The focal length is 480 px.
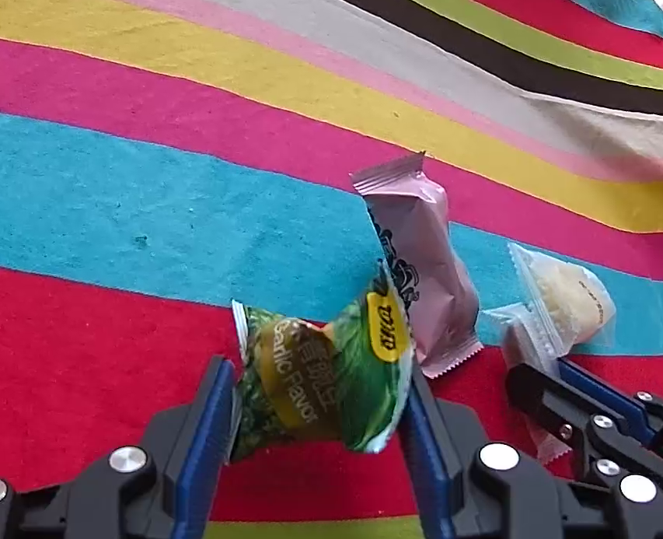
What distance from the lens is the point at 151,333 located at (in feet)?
0.445

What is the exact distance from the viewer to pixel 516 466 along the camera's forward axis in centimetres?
7.5

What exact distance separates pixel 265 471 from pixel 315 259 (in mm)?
81

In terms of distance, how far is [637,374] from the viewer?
9.55 inches

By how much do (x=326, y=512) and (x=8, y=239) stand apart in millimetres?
130

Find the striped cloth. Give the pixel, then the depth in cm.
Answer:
(5, 112), 14.6 cm

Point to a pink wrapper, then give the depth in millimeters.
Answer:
(422, 274), 172 millimeters

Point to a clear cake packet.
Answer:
[563, 295]

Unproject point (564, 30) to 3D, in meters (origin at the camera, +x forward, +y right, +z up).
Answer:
(0.402, 0.240, 0.239)

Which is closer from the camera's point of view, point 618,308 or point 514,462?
point 514,462

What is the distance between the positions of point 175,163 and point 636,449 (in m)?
0.183

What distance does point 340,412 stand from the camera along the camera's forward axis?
0.356 ft

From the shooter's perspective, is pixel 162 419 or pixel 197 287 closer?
pixel 162 419

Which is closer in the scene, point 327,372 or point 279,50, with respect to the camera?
point 327,372

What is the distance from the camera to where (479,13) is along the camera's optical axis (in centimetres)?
37.1

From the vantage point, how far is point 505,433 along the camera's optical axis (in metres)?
0.175

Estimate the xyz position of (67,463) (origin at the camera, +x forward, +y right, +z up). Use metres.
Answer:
(0.106, -0.069, -0.052)

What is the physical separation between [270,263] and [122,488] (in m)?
0.108

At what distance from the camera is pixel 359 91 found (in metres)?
0.252

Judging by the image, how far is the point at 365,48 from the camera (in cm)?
27.9

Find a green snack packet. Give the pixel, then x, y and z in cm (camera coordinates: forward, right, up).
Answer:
[317,376], at (11.1, -0.3, -2.5)
